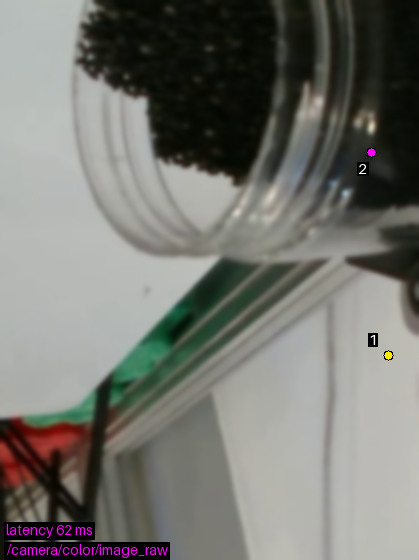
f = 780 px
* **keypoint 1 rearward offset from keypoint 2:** 61.3 cm.
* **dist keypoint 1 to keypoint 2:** 63.7 cm.
